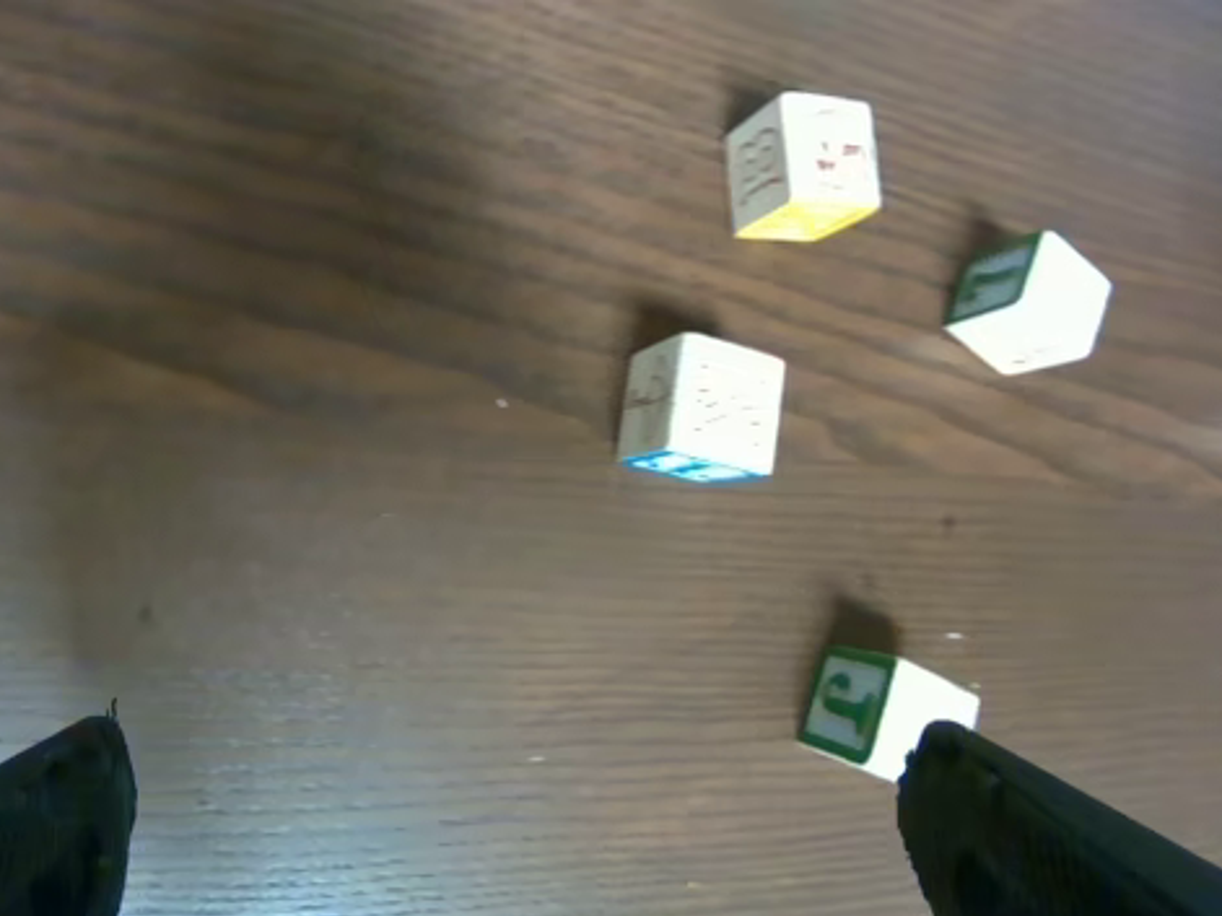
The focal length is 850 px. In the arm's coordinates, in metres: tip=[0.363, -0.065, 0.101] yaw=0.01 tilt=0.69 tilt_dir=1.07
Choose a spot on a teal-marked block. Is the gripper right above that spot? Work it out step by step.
Teal-marked block: at (701, 408)
Where the gripper would land: (338, 667)
Error right in the picture ~ 0.079 m
Error up in the picture ~ 0.062 m
Picture right, in the arm's axes = (cos(yaw), sin(yaw)) = (cos(0.01), sin(0.01)) = (1.000, 0.010)
Picture up, in the arm's axes = (-sin(yaw), cos(yaw)) = (-0.010, 1.000)
Move = error right * picture right + error up * picture up = 0.079 * (1.000, 0.010) + 0.062 * (-0.010, 1.000) = (0.078, 0.063) m
Target = tip + move = (0.363, -0.065) + (0.078, 0.063) = (0.441, -0.002) m
Length of the move = sqrt(0.078**2 + 0.063**2) = 0.100 m
Lined up (within 0.02 m)? 0.100 >= 0.02, so no
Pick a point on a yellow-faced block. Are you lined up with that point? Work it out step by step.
Yellow-faced block: at (805, 164)
Where the gripper would land: (338, 667)
Error right in the picture ~ 0.112 m
Error up in the picture ~ 0.130 m
Picture right, in the arm's axes = (cos(yaw), sin(yaw)) = (cos(0.01), sin(0.01)) = (1.000, 0.010)
Picture up, in the arm's axes = (-sin(yaw), cos(yaw)) = (-0.010, 1.000)
Move = error right * picture right + error up * picture up = 0.112 * (1.000, 0.010) + 0.130 * (-0.010, 1.000) = (0.111, 0.131) m
Target = tip + move = (0.363, -0.065) + (0.111, 0.131) = (0.474, 0.066) m
Length of the move = sqrt(0.111**2 + 0.131**2) = 0.172 m
Lined up (within 0.02 m)? 0.172 >= 0.02, so no
